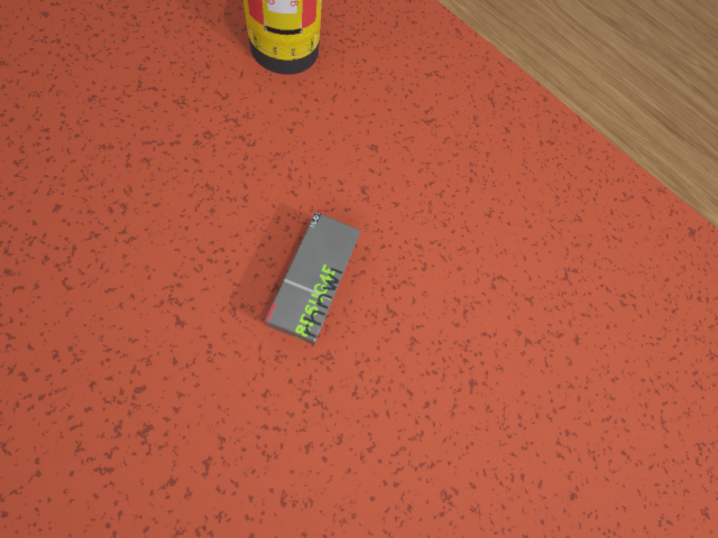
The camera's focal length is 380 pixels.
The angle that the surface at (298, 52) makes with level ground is 90°.
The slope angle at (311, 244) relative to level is 0°.
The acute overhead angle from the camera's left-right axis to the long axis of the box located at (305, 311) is 69°.
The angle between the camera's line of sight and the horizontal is 71°.
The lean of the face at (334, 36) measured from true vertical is 90°.
